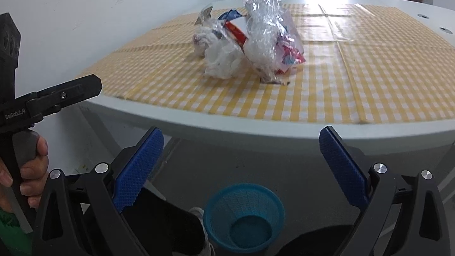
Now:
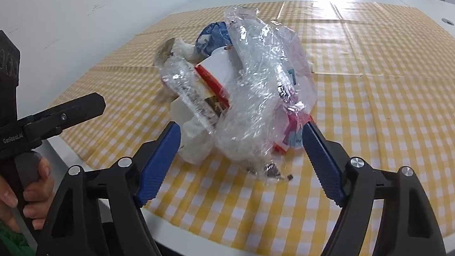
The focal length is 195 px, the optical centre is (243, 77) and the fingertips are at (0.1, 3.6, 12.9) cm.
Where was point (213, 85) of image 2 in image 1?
[237, 33]
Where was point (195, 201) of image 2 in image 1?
[225, 99]
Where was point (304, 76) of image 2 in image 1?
[293, 34]
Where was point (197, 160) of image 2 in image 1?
[227, 75]
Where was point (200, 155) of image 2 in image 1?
[230, 71]
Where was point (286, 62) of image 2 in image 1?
[283, 21]
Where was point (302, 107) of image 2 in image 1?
[292, 45]
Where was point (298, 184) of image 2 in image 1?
[293, 86]
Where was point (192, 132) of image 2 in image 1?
[228, 50]
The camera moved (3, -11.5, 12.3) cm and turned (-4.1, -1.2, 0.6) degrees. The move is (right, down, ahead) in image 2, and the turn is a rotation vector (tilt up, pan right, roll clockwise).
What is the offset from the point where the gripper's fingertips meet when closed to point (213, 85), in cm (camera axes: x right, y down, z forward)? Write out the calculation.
In image 1: (237, 33)
Lens distortion: small
With the camera's turn undone = (237, 33) rotated by (4.1, 1.2, -0.6) degrees = (240, 18)
Disparity in y = 18 - 85 = -67 px
Pixels from centre = 18 - 77 = -59 px
Depth = (focal length * move down - pixels from centre * move ahead) / disparity = (195 * (-11.5) - (-59) * 12.3) / (-67) = (-2242.5 - (-725.7)) / (-67) = -1516.8 / (-67) = 22.6 cm
Right of the camera = (x - centre x) * depth / focal length = (213 - 243) * 22.6 / 195 = -3.5 cm
Down from the camera = (y - centre y) * depth / focal length = (85 - 77) * 22.6 / 195 = 0.9 cm
Offset = (right, down, depth) - fingertips = (-3.5, 0.9, 22.6) - (0.1, 3.6, 12.9) = (-3.6, -2.7, 9.7) cm
Is that point where the fingertips would close? no
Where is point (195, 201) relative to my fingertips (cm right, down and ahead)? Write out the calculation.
In image 1: (225, 99)
Lens distortion: too large to triangulate
Depth: about 16.5 cm
Right of the camera: about -4.9 cm
Down from the camera: about 12.7 cm
Offset = (right, down, depth) - fingertips = (-4.9, 12.7, 16.5) - (0.1, 3.6, 12.9) = (-5.0, 9.1, 3.6) cm
Is that point where the fingertips would close? no
